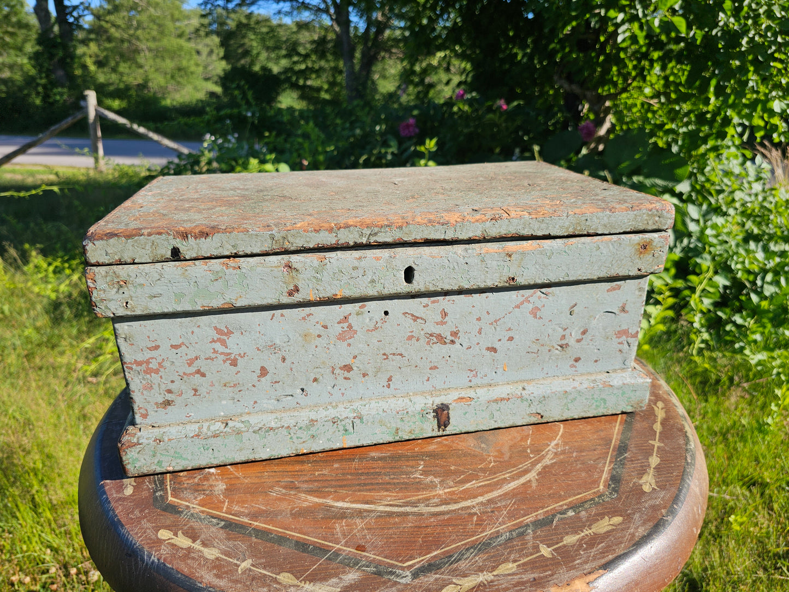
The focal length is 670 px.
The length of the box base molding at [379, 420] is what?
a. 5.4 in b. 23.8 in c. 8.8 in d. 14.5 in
d. 14.5 in
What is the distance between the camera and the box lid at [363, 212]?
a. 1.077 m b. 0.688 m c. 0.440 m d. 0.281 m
c. 0.440 m
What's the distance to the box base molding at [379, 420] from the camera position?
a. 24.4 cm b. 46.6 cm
b. 46.6 cm
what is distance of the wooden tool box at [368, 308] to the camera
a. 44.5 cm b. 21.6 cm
a. 44.5 cm
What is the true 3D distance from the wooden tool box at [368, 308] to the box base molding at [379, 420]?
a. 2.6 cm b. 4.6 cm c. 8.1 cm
c. 8.1 cm
